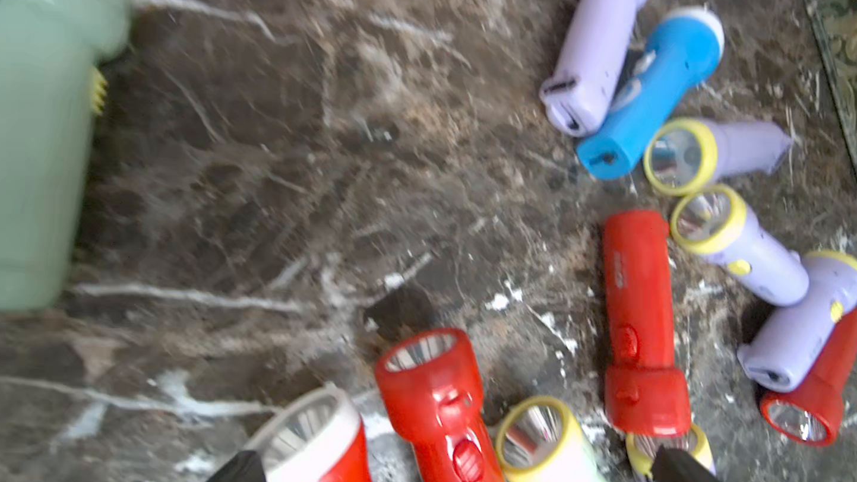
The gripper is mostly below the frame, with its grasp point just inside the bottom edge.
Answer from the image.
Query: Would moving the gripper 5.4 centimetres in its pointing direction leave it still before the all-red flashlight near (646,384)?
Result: yes
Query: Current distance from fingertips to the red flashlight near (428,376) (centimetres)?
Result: 6.9 centimetres
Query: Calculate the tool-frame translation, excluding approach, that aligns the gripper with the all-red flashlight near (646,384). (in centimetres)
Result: right: 10.6 centimetres, then down: 7.6 centimetres
